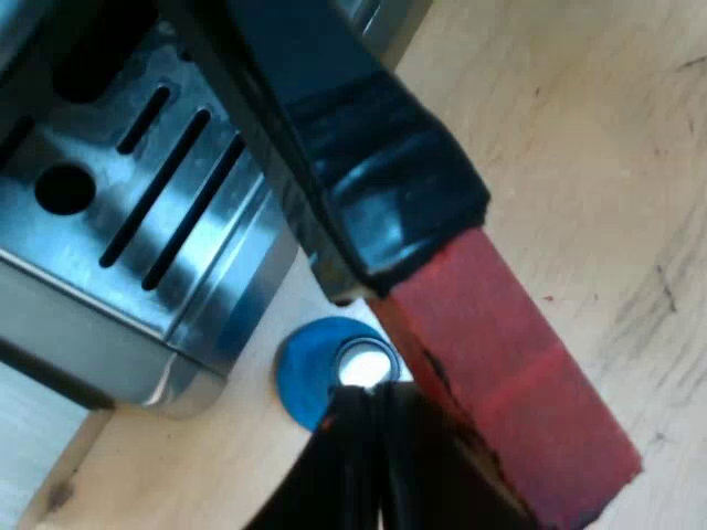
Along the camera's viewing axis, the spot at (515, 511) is 7.6 cm out.
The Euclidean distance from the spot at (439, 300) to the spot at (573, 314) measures 22.8 cm.
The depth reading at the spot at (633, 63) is 34.5 cm.
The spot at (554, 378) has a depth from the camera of 10.4 cm.
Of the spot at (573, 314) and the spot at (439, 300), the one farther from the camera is the spot at (573, 314).
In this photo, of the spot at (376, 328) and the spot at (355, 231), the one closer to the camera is the spot at (355, 231).
